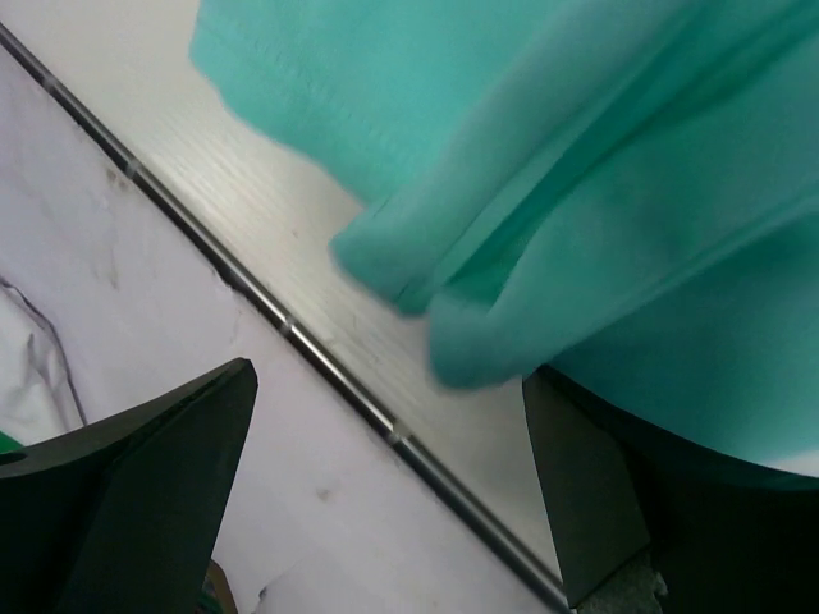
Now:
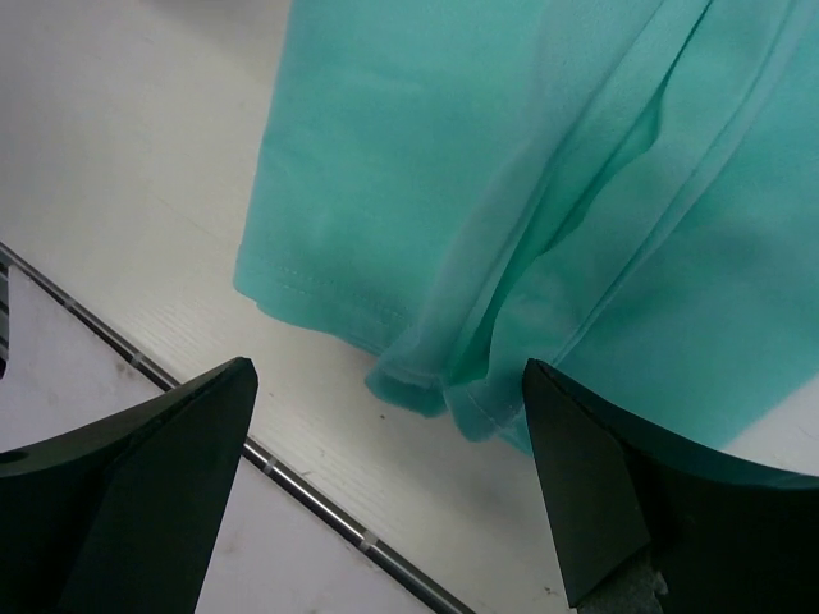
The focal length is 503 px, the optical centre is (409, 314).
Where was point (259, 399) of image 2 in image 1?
[278, 238]
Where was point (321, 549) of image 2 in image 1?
[341, 432]
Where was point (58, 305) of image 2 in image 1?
[35, 83]
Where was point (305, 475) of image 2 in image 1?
[329, 344]
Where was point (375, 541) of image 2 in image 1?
[407, 436]
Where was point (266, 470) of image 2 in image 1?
[283, 330]
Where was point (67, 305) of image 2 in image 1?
[47, 84]
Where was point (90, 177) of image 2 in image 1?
out of view
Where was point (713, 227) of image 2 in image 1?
out of view
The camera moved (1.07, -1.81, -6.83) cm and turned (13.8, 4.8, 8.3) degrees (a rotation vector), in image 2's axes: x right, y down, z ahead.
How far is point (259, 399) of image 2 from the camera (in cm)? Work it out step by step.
Same point in image 1: (278, 238)
Lens distortion: small
With the camera's turn undone = (278, 238) rotated by (-13.8, -4.8, -8.3) degrees = (231, 382)
Parallax in x = 231 - 259 = -28 px
Pixels from centre = 231 - 409 = -178 px
Depth = (focal length * move right - pixels from centre * move ahead) / parallax = (503 * 1.07 - (-178) * (-6.83)) / (-28) = (538.21 - 1215.74) / (-28) = -677.53 / (-28) = 24.2 cm
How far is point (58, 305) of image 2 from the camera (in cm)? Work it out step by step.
Same point in image 1: (35, 83)
Lens distortion: small
With the camera's turn undone = (35, 83) rotated by (-13.8, -4.8, -8.3) degrees = (-28, 264)
Parallax in x = -28 - 58 = -86 px
Pixels from centre = -28 - 409 = -437 px
Depth = (focal length * move right - pixels from centre * move ahead) / parallax = (503 * 1.07 - (-437) * (-6.83)) / (-86) = (538.21 - 2984.71) / (-86) = -2446.5 / (-86) = 28.4 cm
